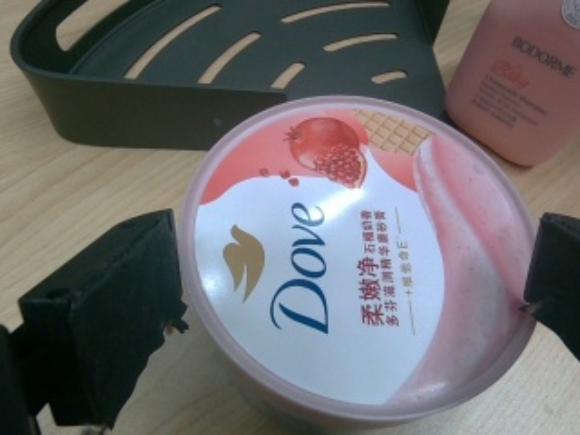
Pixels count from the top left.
(1) The spot at (508, 383) is how far from the camera?
Solution: Depth: 0.150 meters.
(2) From the camera's viewpoint, is the spot at (20, 151) closer in than the spot at (566, 261)? Reply YES or NO.
Solution: NO.
(3) which is deeper the spot at (501, 361) or the spot at (109, 67)
Solution: The spot at (109, 67).
(4) Please report the distance between the lens and the spot at (432, 261).
Solution: Close to 0.092 meters.
(5) How far is the spot at (455, 44) from me, looking through this camera?
Solution: The spot at (455, 44) sits about 0.270 meters away.
(6) What's the straight distance from the spot at (566, 261) over to the spot at (432, 261)?
Solution: Estimated: 0.027 meters.
